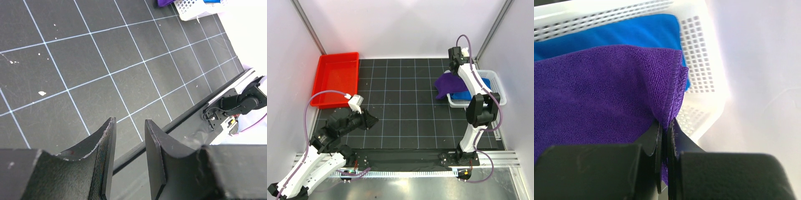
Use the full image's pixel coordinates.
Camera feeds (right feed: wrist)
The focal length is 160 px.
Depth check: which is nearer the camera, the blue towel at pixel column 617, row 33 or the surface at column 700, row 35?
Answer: the blue towel at pixel column 617, row 33
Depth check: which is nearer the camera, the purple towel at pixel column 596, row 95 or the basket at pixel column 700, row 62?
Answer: the purple towel
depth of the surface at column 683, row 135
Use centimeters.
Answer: 9.7 centimeters
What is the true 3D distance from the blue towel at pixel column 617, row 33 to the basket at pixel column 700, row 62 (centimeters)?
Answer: 18.5 centimeters
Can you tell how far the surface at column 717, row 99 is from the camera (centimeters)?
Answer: 37.0 centimeters
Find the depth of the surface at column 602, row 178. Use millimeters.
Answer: 30 millimeters
